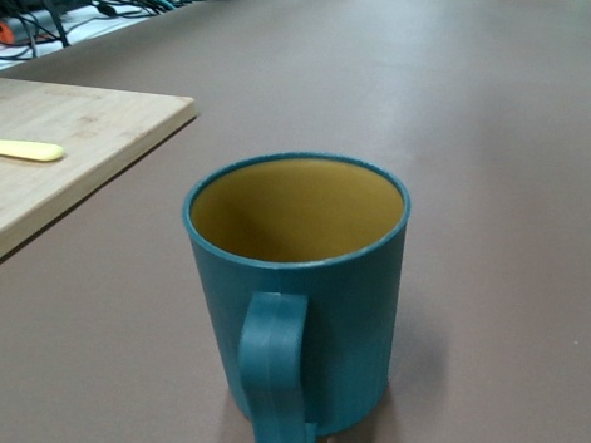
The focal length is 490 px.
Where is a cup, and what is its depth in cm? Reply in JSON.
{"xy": [316, 313], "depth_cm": 16.0}
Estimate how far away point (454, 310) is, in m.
0.269
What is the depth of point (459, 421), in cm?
21.3
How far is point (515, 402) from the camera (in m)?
0.221
